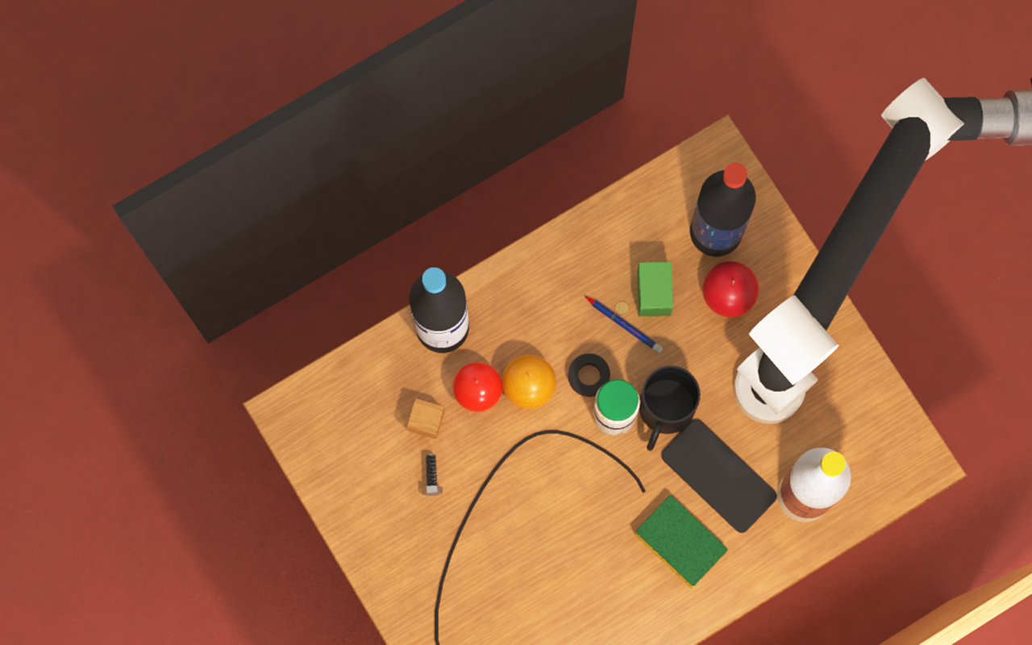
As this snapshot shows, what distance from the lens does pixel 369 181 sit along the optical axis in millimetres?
3435

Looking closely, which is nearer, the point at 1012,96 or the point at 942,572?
the point at 1012,96

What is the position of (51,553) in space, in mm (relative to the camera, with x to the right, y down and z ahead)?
(-775, 385, 3688)

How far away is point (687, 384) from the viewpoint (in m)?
3.093

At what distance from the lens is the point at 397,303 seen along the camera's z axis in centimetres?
377.4

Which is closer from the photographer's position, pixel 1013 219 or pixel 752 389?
pixel 752 389

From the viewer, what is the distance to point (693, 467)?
3.089 m

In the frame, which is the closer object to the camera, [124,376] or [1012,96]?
[1012,96]

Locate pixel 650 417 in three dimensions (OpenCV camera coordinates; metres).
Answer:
(0.184, 0.130, 3.037)

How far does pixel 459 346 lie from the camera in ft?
10.264

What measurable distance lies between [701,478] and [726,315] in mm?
231

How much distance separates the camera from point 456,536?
3.074 meters

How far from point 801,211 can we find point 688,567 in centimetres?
96.9

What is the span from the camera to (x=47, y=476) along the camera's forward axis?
146.25 inches

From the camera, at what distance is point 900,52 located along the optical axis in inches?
152.11

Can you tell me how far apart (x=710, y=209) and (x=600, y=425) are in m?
0.343

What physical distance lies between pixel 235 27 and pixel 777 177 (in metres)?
0.982
